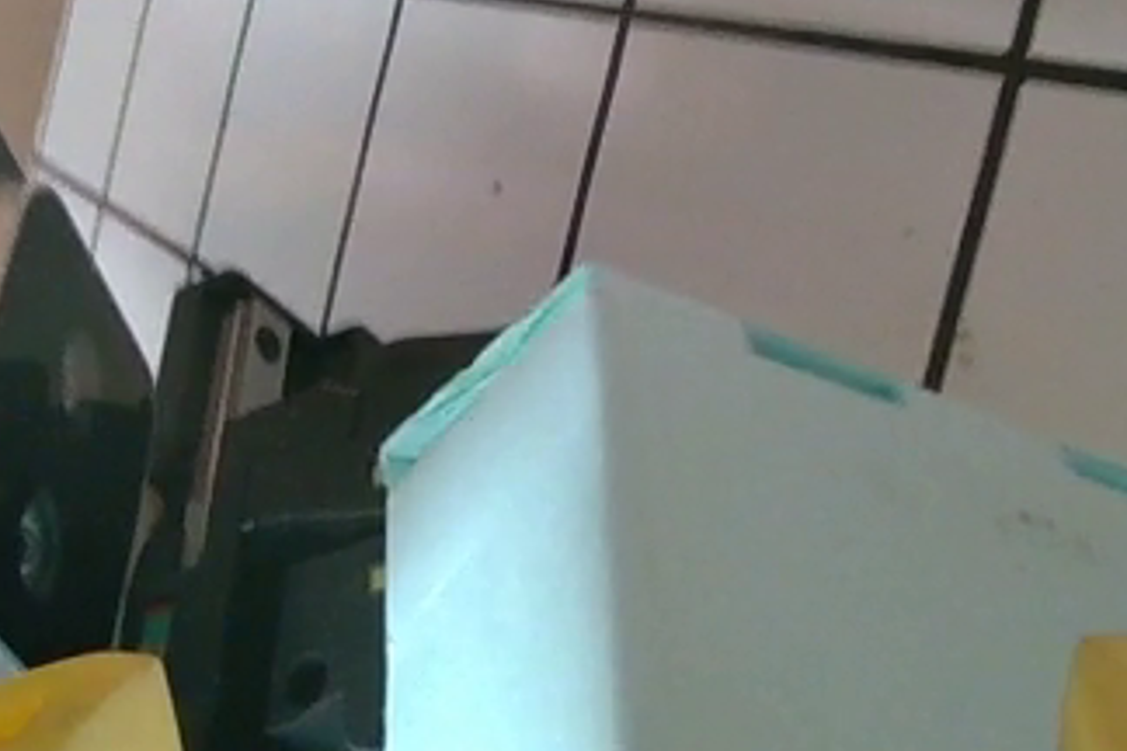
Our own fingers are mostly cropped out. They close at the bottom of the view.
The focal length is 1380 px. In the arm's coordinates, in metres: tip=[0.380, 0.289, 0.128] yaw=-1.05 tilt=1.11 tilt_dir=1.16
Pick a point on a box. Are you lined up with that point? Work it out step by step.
Box: pixel (794, 686)
Where the gripper would land if lowered straight down: (738, 716)
Gap right in the image: about -0.003 m
Gap up in the image: about 0.001 m
Image right, in the arm's axes = (cos(yaw), sin(yaw)) = (cos(-1.05), sin(-1.05)) = (0.498, -0.867)
Image up, in the arm's axes = (-sin(yaw), cos(yaw)) = (0.867, 0.498)
Move = gap right * image right + gap up * image up = -0.003 * (0.498, -0.867) + 0.001 * (0.867, 0.498) = (-0.001, 0.003) m
Target = tip + move = (0.380, 0.289) + (-0.001, 0.003) = (0.379, 0.292) m
Length of the move = sqrt((-0.001)^2 + 0.003^2) = 0.003 m
Lined up (within 0.02 m)? 0.003 < 0.02, so yes
